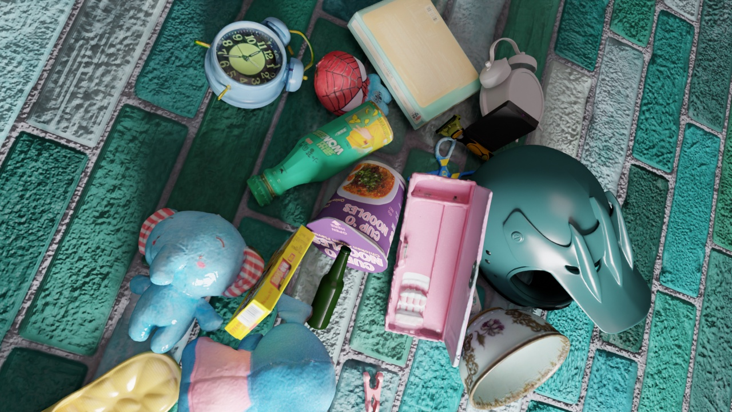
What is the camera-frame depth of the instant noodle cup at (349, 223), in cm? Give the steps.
Edges: (374, 160), (347, 266)
Actual span parallel to the image plane ≈ 15.0 cm
Span in the image = sqrt((374 - 347)^2 + (266 - 160)^2) = 109 px
Focal length ≈ 520 px
Distance from the camera = focal length * actual span / span in the image = 520 * 15.0 / 109 = 71.6 cm
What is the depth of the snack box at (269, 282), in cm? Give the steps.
Edges: (308, 229), (235, 338)
Actual span parallel to the image plane ≈ 16.4 cm
Span in the image = sqrt((308 - 235)^2 + (338 - 229)^2) = 131 px
Distance from the camera = focal length * actual span / span in the image = 520 * 16.4 / 131 = 65.1 cm
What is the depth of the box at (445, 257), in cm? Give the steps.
Edges: (484, 187), (452, 366)
Actual span parallel to the image plane ≈ 24.0 cm
Span in the image = sqrt((484 - 452)^2 + (366 - 187)^2) = 182 px
Distance from the camera = focal length * actual span / span in the image = 520 * 24.0 / 182 = 68.6 cm
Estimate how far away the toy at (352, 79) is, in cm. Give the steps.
Edges: (315, 93), (390, 94)
Actual span parallel to the image plane ≈ 11.1 cm
Span in the image = sqrt((390 - 315)^2 + (94 - 93)^2) = 75 px
Distance from the camera = focal length * actual span / span in the image = 520 * 11.1 / 75 = 77.0 cm
